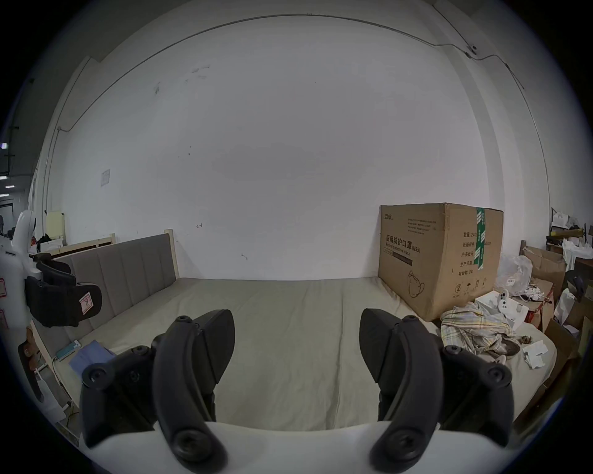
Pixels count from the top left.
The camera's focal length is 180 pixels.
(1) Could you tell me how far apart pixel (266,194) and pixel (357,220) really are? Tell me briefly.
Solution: Just about 0.611 m.
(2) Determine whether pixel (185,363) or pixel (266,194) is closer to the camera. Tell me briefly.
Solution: Closer: pixel (185,363)
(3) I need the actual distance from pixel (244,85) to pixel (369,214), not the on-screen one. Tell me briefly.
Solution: Approximately 1.338 m.
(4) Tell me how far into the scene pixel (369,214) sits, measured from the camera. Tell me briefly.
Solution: 1.091 m.
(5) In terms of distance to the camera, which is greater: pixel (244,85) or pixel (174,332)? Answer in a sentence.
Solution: My answer is pixel (244,85).
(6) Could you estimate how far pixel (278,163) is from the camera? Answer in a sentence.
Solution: It's about 1.059 m away.
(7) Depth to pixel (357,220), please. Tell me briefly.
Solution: Somewhere near 1.098 m.
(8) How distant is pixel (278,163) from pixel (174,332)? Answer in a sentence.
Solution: It's about 1.124 m.
